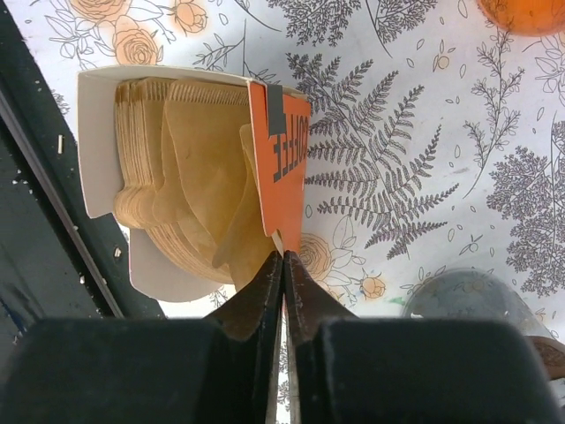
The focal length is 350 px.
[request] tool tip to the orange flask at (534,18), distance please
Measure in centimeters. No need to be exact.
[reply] The gap is 22 cm.
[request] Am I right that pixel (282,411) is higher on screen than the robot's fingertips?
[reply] No.
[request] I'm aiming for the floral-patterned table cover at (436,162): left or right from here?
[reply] right
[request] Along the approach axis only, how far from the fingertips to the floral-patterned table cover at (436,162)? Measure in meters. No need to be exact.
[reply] Around 0.10 m to go.
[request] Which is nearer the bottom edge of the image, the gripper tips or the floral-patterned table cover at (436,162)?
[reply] The gripper tips are closer to the bottom edge than the floral-patterned table cover at (436,162).
